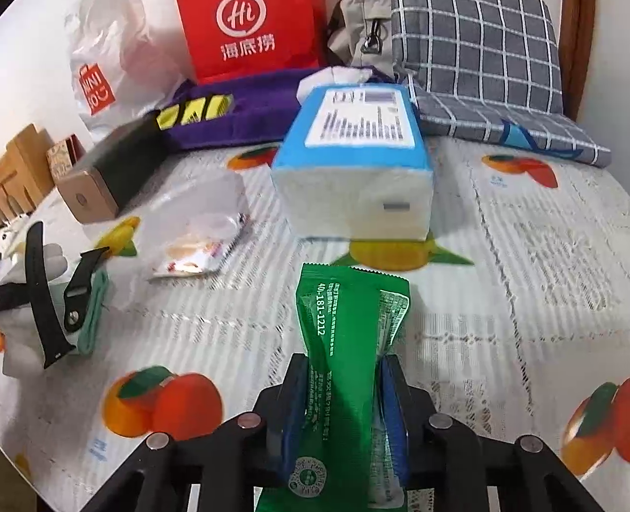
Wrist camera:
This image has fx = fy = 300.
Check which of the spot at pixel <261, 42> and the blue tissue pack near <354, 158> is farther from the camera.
The spot at pixel <261, 42>
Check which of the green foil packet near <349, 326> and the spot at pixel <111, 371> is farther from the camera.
The spot at pixel <111, 371>
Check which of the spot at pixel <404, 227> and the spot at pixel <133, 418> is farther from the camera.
The spot at pixel <404, 227>
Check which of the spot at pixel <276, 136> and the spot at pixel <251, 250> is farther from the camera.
The spot at pixel <276, 136>
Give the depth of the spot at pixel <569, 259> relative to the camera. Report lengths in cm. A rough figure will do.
16 centimeters
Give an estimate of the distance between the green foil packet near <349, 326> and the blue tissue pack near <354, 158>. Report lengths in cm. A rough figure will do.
9 centimeters
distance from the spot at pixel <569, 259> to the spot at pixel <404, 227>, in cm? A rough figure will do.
13 centimeters
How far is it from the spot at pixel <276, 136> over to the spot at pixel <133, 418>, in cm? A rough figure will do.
28 centimeters
